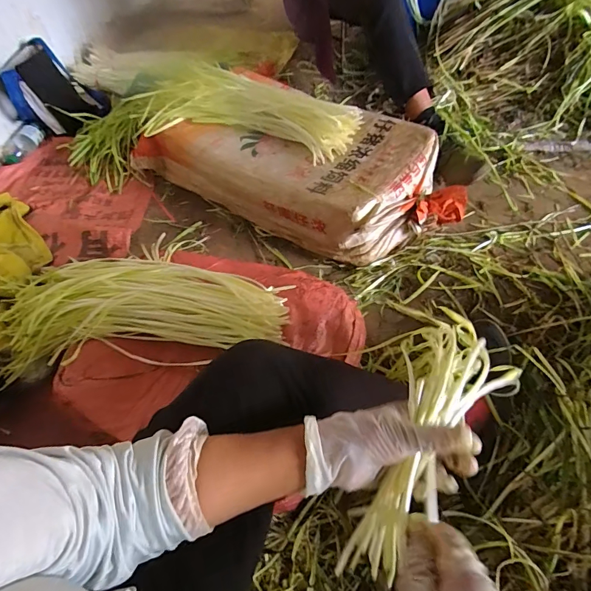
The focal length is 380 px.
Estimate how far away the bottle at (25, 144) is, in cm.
122.5
